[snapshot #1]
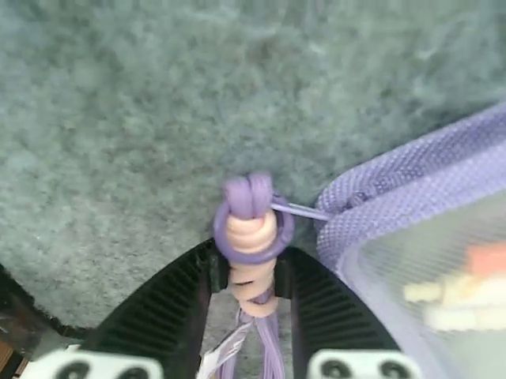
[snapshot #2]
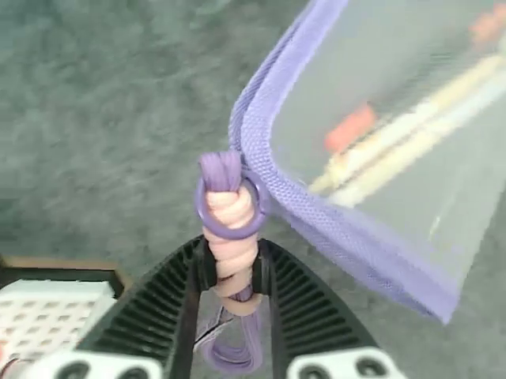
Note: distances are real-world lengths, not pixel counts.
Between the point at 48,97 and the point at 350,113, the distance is 158mm.
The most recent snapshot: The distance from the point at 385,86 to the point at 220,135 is 96mm.
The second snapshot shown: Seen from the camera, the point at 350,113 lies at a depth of 195mm.
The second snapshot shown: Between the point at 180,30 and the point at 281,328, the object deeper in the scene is the point at 180,30.
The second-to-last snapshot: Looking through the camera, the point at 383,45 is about 73mm away.
